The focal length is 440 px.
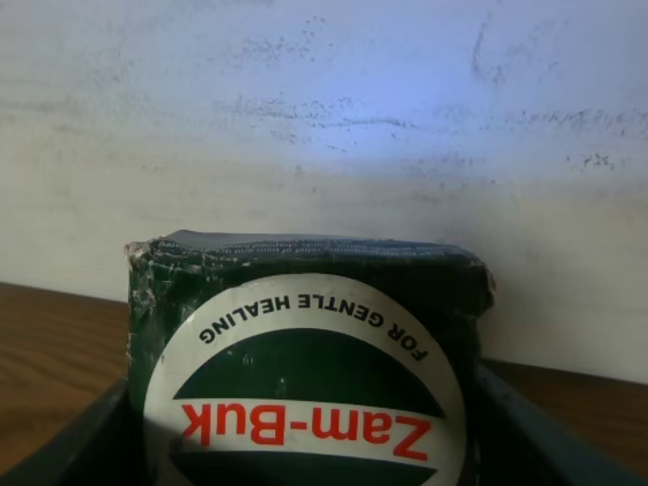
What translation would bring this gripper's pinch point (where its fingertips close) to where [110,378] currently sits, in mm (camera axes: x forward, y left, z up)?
(150, 116, -44)

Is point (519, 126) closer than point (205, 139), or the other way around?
point (519, 126)

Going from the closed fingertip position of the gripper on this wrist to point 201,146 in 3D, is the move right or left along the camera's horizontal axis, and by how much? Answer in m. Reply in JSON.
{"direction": "left", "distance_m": 0.045}

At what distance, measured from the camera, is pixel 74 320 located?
27.5 centimetres

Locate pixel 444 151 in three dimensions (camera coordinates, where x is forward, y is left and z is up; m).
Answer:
(0.164, -0.044, 0.033)

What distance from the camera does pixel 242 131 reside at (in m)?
0.18

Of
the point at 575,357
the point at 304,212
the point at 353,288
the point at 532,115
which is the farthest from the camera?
the point at 575,357

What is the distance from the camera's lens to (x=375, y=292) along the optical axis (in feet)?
0.23

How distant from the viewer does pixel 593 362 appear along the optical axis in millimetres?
227

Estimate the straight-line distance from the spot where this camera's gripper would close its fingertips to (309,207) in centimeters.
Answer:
11.4

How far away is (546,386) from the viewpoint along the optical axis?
0.23 meters

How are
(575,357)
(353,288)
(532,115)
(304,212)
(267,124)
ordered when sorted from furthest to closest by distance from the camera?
(575,357)
(304,212)
(267,124)
(532,115)
(353,288)

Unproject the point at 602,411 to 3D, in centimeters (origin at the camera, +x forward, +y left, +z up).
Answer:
(22.3, -13.4, -8.1)

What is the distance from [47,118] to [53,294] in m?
0.15

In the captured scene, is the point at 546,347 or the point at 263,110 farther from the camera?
the point at 546,347

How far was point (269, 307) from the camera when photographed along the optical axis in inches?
2.70

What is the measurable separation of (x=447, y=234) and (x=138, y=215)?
153mm

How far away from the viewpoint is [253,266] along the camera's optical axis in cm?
6.9

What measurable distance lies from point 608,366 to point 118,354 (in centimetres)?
26.6

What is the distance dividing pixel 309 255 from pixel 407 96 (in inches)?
4.02

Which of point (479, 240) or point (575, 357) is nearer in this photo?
point (479, 240)

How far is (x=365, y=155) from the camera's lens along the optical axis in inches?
6.79

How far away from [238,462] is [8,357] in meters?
0.27

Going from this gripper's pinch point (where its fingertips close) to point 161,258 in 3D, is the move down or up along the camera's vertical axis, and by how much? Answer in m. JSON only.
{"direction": "up", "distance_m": 0.032}

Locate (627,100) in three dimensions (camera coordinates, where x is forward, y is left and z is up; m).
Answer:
(0.140, -0.092, 0.043)

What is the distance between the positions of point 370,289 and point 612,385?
0.724ft

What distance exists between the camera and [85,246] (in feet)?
0.82
